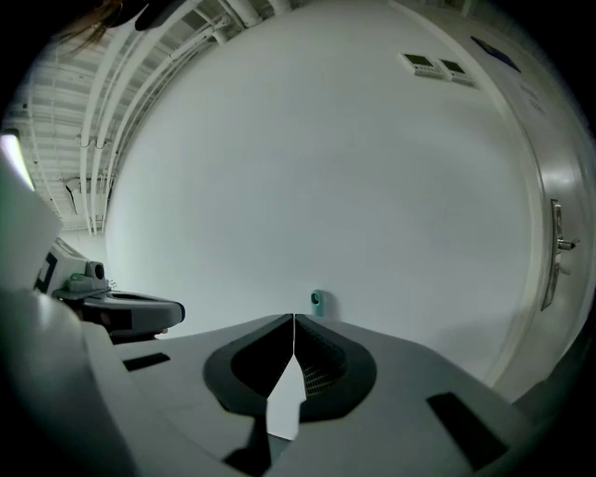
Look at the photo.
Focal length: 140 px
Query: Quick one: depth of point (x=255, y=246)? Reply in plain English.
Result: The range from the camera to point (x=255, y=246) is 29 centimetres.
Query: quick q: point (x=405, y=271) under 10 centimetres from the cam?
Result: no
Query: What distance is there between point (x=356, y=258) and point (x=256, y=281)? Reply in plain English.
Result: From point (x=356, y=258) to point (x=256, y=281) it is 21 centimetres.
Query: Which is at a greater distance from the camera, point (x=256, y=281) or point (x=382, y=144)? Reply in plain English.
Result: Comparing point (x=256, y=281) with point (x=382, y=144), the object at greater depth is point (x=256, y=281).
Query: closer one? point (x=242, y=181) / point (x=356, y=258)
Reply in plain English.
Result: Comparing how far point (x=242, y=181) and point (x=356, y=258) are from the camera, the nearer is point (x=356, y=258).
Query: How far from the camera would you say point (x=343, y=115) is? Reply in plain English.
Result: Judging by eye, point (x=343, y=115) is 21 centimetres from the camera.
